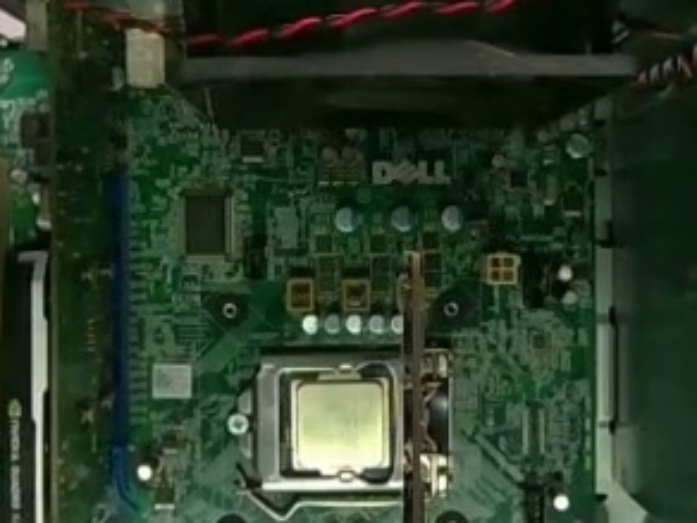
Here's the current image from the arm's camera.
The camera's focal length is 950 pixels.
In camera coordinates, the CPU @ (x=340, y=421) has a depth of 12.5 in.
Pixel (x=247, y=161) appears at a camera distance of 12.6 in.
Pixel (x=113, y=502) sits 12.7 in from the camera.
